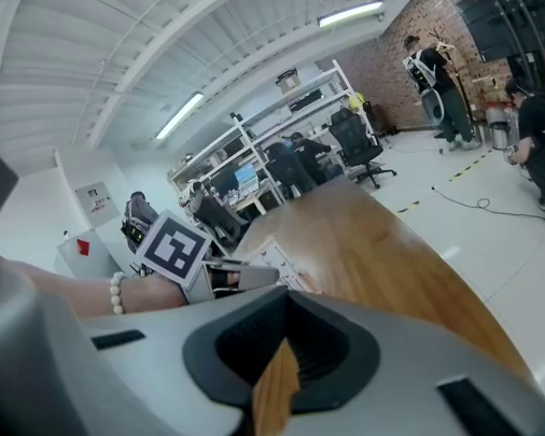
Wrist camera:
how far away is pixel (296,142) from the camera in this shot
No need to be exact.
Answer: approx. 184 centimeters
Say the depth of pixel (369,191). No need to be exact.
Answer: approx. 202 centimeters
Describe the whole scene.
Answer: A wooden table stretches away from the camera in a bright room with a white ceiling, white floor and a brick wall. On the left, a hand with a beaded bracelet is next to a black-and-white square marker. Farther back there are people, office chairs and white shelves holding various items.
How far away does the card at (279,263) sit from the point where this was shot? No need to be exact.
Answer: approx. 29 centimeters
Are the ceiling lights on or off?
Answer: The ceiling lights are on.
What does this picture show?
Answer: It shows a tilted, wide-angle view of a workshop-like office with a wooden table, a hand wearing a beaded bracelet, and several people in the background.
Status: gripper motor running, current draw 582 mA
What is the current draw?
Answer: The current draw is 582 mA.
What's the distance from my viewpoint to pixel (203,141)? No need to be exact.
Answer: approx. 391 centimeters
